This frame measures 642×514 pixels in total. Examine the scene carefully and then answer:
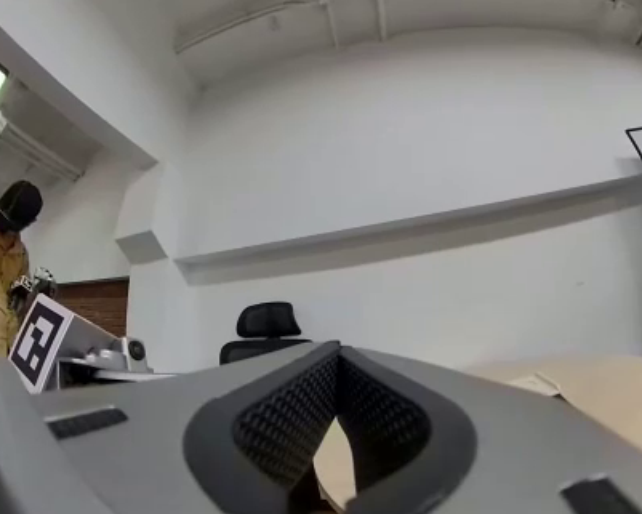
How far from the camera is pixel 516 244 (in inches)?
41.24

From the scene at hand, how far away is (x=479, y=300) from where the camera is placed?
1.058m

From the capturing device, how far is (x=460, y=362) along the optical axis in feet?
3.368

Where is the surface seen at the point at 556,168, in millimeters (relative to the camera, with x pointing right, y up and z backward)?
(1269, 426, -903)

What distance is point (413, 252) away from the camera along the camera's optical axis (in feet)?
3.888

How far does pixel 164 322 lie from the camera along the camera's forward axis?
1.257 meters

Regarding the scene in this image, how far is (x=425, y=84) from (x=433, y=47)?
48.4cm

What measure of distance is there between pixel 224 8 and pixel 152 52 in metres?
0.651

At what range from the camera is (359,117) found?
1268 millimetres

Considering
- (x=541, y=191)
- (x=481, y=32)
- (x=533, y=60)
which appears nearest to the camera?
(x=541, y=191)

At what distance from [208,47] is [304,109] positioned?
3.450 ft

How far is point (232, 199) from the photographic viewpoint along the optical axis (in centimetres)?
135.0

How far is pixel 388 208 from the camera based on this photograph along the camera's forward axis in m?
1.108

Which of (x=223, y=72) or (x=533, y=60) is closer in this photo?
(x=533, y=60)

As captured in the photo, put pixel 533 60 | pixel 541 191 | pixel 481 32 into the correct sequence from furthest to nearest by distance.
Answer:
pixel 481 32 → pixel 533 60 → pixel 541 191

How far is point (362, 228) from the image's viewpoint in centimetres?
114.9

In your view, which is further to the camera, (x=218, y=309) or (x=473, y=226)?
(x=218, y=309)

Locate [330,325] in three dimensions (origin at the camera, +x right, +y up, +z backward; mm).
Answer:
(46, -349, -1219)

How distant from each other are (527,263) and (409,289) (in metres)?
0.654

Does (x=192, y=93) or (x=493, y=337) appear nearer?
(x=493, y=337)

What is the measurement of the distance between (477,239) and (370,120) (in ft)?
2.962

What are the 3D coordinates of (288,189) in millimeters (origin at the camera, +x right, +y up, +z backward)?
(-178, 361, -1268)

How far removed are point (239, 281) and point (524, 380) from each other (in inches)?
53.59
